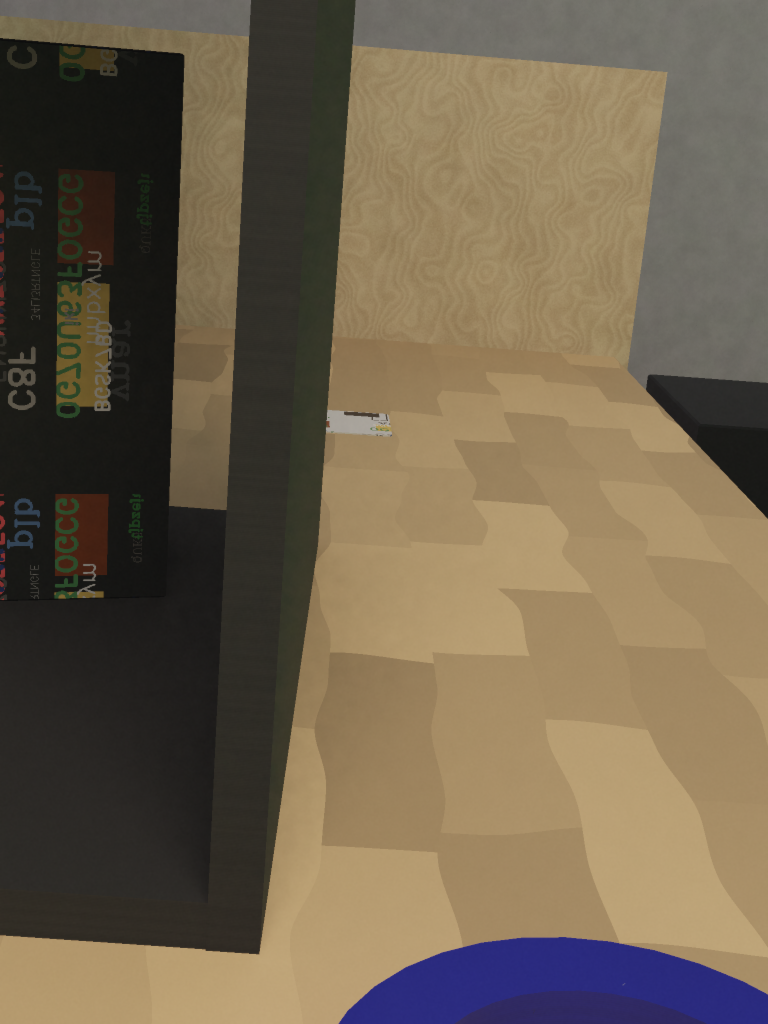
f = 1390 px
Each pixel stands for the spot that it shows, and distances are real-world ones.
What is the Euclidean distance between point column 288, row 740 and point column 231, row 829? The straight-line distance between point column 288, row 740 and point column 231, row 829 is 0.103 meters.
Who's closer to the camera, point column 87, row 253 or point column 290, row 647? Comparing point column 87, row 253 and point column 290, row 647, the smaller distance from the camera belongs to point column 290, row 647.
How do point column 727, row 934 and point column 81, row 172 compare, which is closer to the camera? Between point column 81, row 172 and point column 727, row 934, the nearer to the camera turns out to be point column 727, row 934.
How far off is point column 288, row 740 from whoever took this picture? Measured from the camera, point column 288, row 740 is 0.427 meters away.
How far is point column 727, row 934 away from point column 487, row 934? From point column 727, row 934 to point column 487, row 934 it is 0.063 meters.
